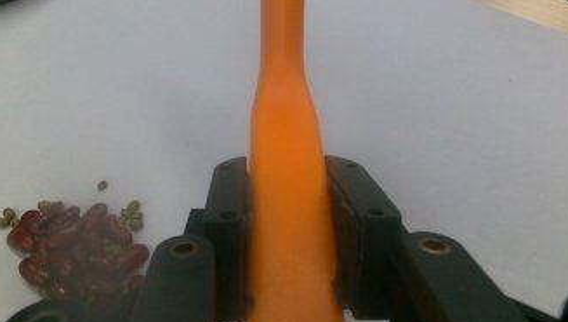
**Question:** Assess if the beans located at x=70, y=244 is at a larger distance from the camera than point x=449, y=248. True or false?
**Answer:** True

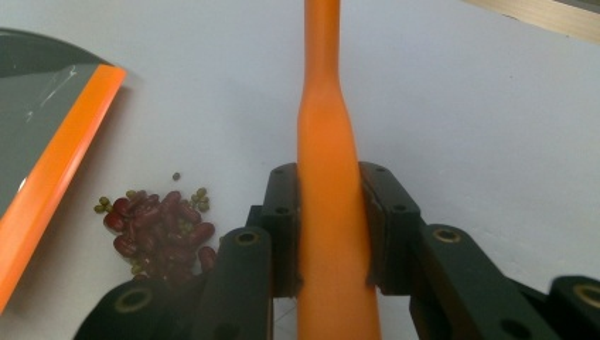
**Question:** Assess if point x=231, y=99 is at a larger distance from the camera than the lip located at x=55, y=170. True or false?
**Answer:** True

